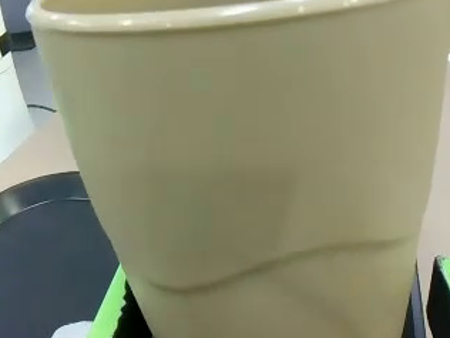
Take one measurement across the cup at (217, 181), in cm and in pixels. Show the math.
Actual span: about 6.0 cm
Endpoints: (80, 173), (427, 194)
Span in the image = sqrt((427 - 80)^2 + (194 - 173)^2) = 348 px
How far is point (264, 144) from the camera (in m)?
0.066
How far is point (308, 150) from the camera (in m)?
0.068
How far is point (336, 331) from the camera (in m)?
0.091
